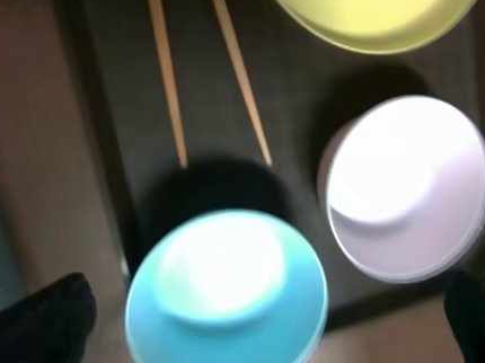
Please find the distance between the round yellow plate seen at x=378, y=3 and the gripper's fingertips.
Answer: 23.3 cm.
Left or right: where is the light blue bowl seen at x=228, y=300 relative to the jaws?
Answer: Left.
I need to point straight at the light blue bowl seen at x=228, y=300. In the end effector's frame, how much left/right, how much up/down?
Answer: Left 2.5 cm, down 13.4 cm.
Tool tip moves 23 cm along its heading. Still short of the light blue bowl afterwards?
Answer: No.
